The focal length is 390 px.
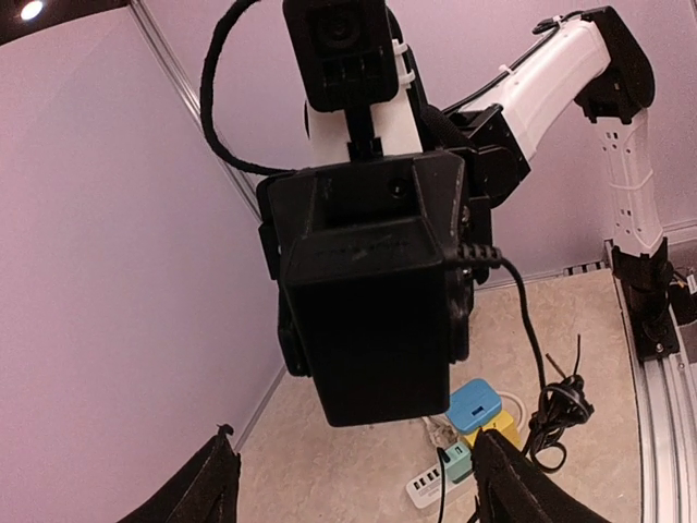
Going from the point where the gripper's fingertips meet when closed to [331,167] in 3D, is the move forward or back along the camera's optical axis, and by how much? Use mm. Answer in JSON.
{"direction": "forward", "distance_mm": 54}

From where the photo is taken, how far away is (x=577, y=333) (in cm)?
54.3

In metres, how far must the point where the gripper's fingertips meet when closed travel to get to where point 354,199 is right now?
0.09

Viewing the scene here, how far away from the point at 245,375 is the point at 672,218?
96.5cm

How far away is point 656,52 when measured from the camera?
426 mm

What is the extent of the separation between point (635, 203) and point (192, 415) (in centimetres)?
81.3

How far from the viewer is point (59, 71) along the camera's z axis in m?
0.53

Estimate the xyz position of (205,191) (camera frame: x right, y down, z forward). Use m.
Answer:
(-0.326, -0.159, 0.817)

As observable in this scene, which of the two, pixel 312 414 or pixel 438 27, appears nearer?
pixel 438 27

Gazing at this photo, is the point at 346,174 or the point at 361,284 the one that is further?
the point at 346,174

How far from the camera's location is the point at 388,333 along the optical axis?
0.274ft

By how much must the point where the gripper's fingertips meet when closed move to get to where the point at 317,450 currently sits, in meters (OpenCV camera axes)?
(-0.058, 0.279, 0.524)

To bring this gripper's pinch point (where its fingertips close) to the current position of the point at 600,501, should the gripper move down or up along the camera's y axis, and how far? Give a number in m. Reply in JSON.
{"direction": "down", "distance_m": 0.230}

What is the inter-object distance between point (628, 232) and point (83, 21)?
1.06m

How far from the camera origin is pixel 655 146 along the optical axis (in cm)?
51.8

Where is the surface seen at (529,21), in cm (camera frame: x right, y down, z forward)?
(29.4, -39.2, 49.5)

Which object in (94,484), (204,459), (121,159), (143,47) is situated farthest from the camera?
(143,47)

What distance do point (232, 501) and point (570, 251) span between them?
0.81m

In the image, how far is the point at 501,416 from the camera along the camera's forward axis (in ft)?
1.34

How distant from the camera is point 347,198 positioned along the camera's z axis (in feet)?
0.49

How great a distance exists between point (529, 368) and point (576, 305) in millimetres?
153

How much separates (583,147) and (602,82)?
316 millimetres

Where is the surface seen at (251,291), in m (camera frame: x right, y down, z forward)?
(-0.231, 0.069, 0.878)

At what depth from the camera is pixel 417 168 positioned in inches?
5.24

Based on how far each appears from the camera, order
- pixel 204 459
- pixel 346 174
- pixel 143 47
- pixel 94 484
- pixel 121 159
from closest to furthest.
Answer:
1. pixel 204 459
2. pixel 346 174
3. pixel 94 484
4. pixel 121 159
5. pixel 143 47

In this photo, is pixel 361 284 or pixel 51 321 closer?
pixel 361 284

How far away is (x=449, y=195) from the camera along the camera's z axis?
0.381 ft
